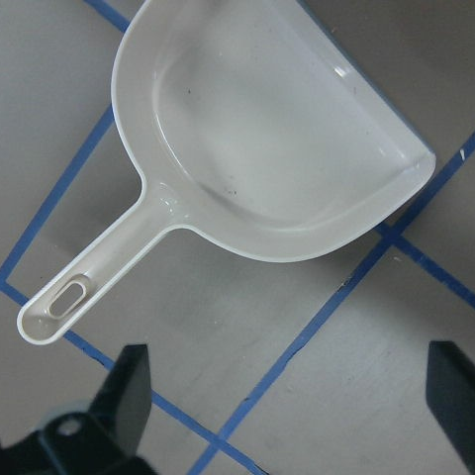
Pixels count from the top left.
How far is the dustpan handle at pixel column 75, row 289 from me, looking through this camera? Close to 0.316 m.
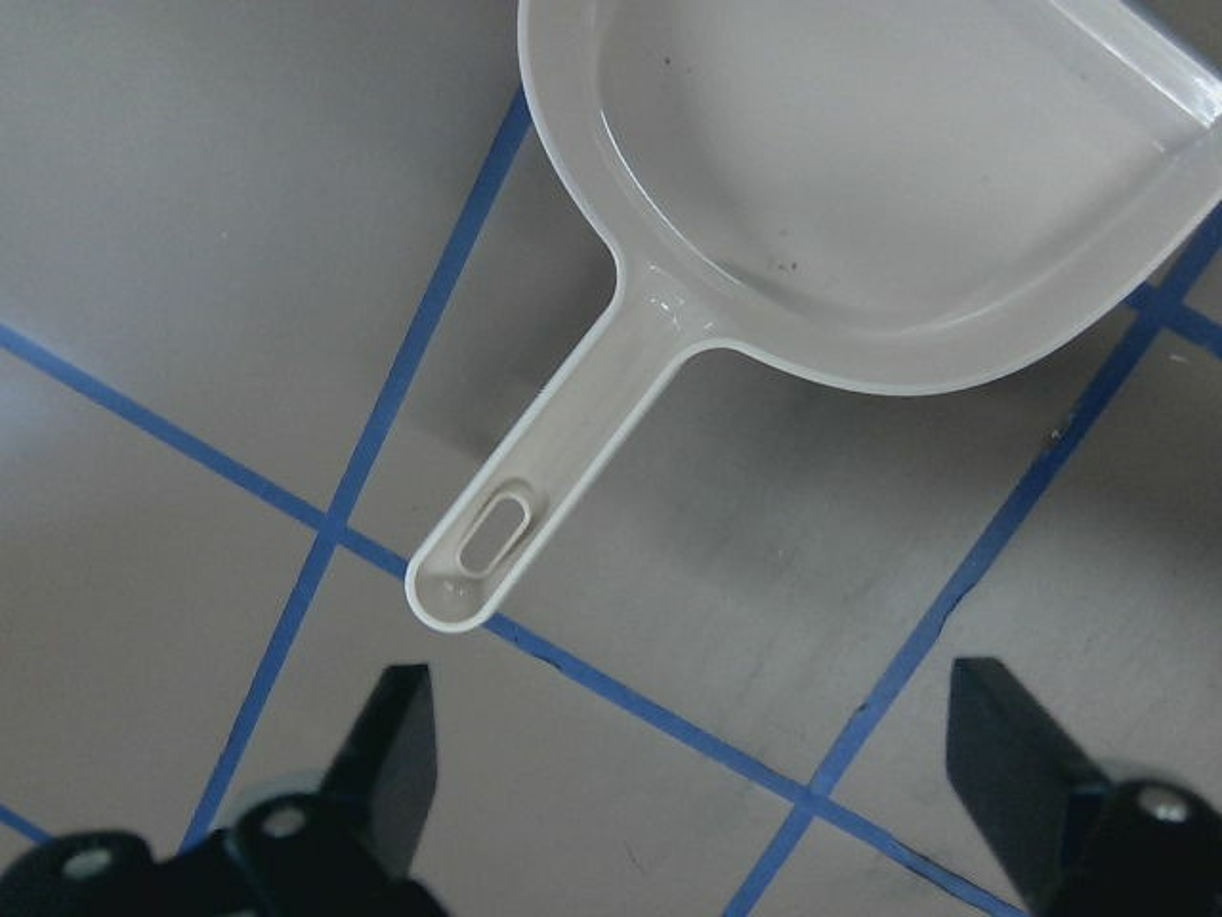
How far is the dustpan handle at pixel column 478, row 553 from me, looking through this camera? Close to 0.293 m.
